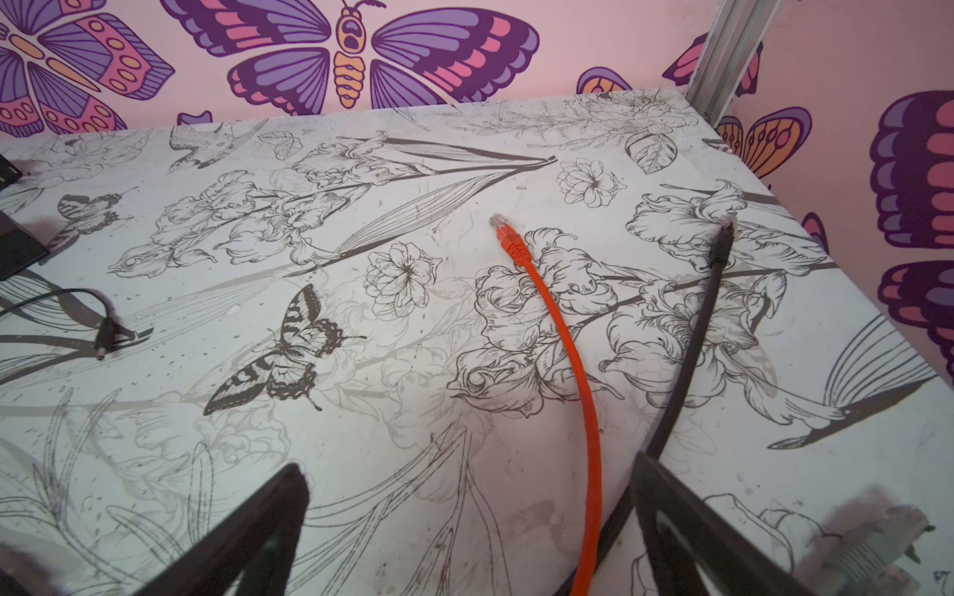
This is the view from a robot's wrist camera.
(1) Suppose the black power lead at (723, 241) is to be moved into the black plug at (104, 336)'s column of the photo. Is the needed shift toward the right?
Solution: no
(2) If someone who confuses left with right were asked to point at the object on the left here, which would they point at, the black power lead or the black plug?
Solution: the black power lead
